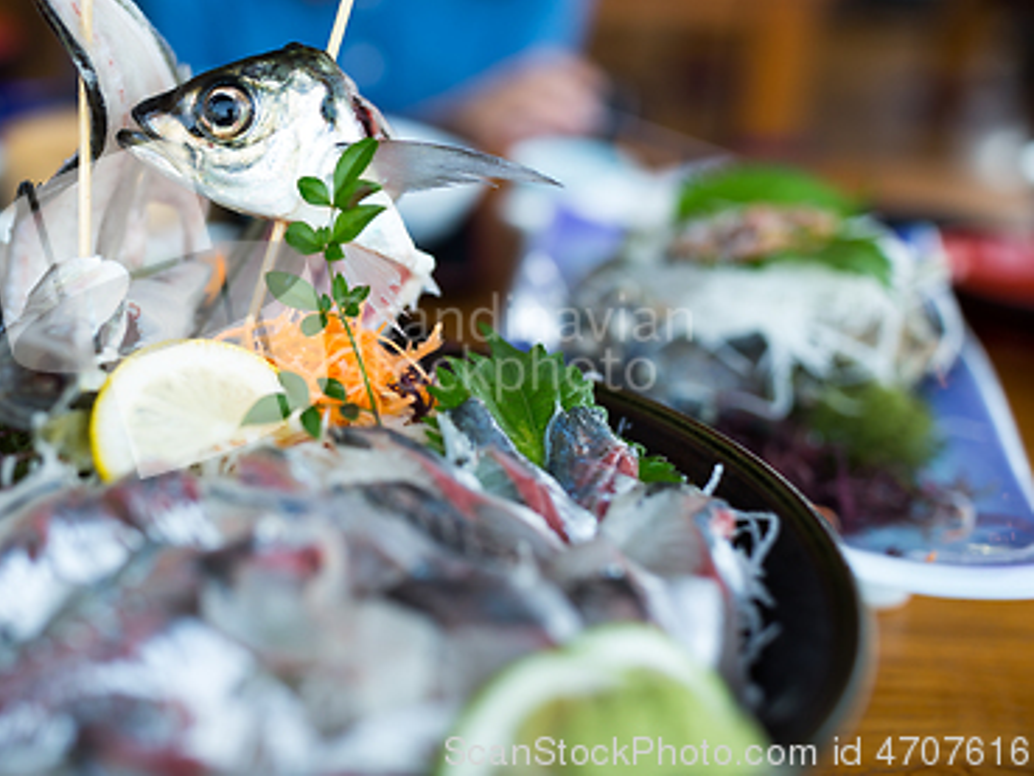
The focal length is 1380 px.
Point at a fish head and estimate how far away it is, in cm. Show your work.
Position in the image: (253, 130)
Opposite edges: (133, 152), (371, 107)
Size in pixels = √((371 - 133)² + (152 - 107)²) = 242 px
Physical size ≈ 6.1 cm
Distance = focal length · physical size / size in pixels = 1380 · 6.1 / 242 = 34.8 cm
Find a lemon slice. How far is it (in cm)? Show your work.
Position in the image: (606, 712)
Opposite edges: (458, 721), (749, 715)
Size in pixels = √((749 - 458)² + (721 - 715)²) = 291 px
Physical size ≈ 5.5 cm
Distance = focal length · physical size / size in pixels = 1380 · 5.5 / 291 = 26.1 cm
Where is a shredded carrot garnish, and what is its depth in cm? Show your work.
Position in the image: (343, 365)
Opposite edges: (225, 331), (430, 393)
Size in pixels = √((430 - 225)² + (393 - 331)²) = 214 px
Physical size ≈ 5.7 cm
Distance = focal length · physical size / size in pixels = 1380 · 5.7 / 214 = 36.8 cm
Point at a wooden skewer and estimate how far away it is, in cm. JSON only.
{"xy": [85, 43], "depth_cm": 35.7}
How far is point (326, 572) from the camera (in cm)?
27.3
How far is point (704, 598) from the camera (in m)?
0.294
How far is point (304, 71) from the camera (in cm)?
34.9
